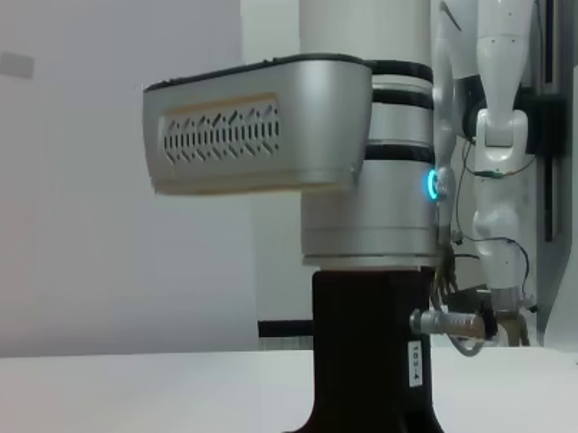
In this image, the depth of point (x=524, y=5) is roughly 182 cm.
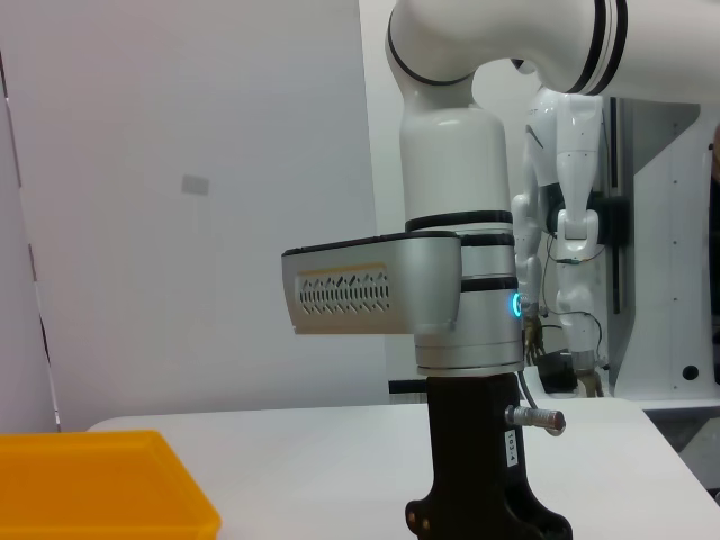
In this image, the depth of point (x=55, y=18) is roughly 76 cm.
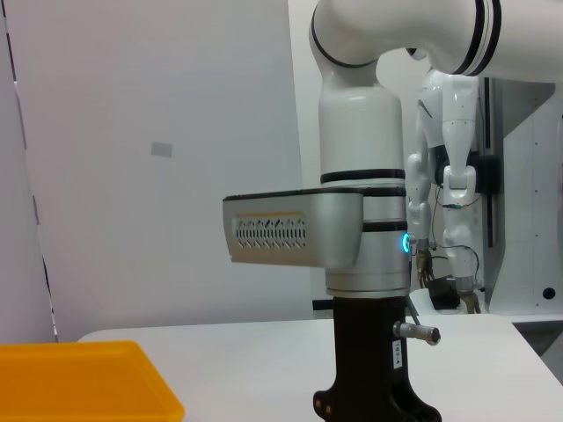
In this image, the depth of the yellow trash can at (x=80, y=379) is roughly 43 cm.
